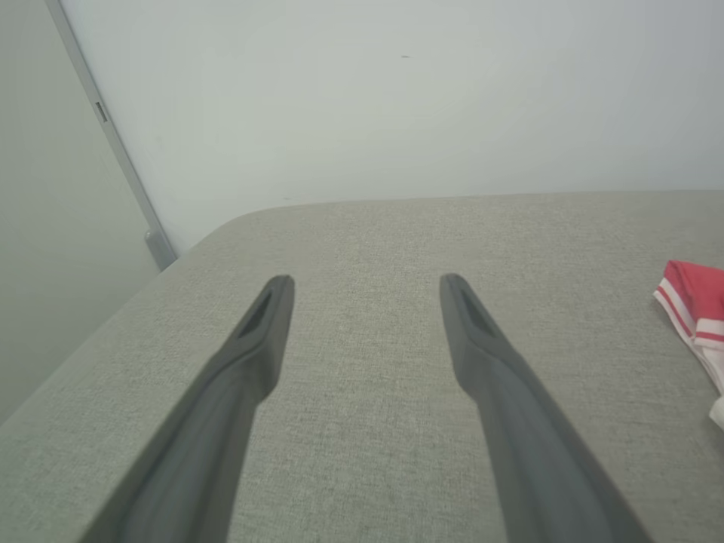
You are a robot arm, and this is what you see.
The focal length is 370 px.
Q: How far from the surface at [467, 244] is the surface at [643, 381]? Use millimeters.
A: Around 186 mm, point to point.
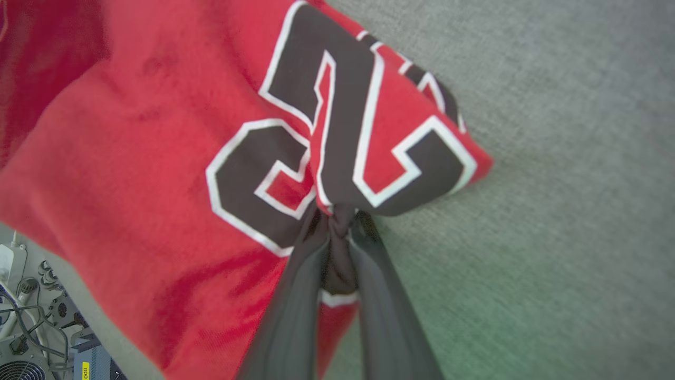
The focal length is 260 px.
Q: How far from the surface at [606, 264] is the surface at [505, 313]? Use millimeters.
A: Around 36 mm, point to point.
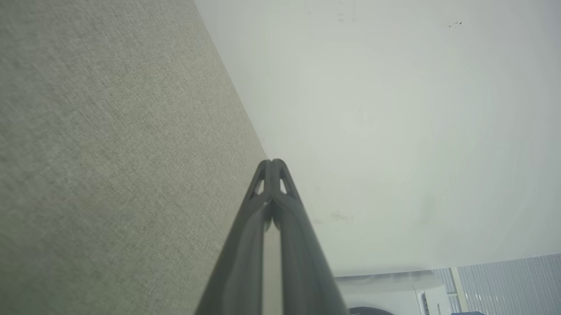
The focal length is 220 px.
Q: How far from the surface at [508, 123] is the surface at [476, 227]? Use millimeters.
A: Around 457 mm, point to point.
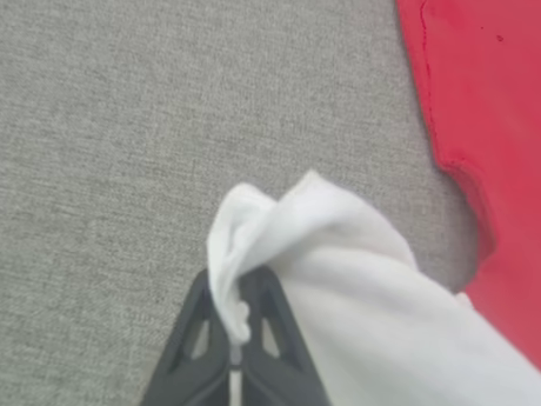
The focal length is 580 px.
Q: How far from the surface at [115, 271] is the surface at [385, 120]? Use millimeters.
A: Around 120 mm, point to point.
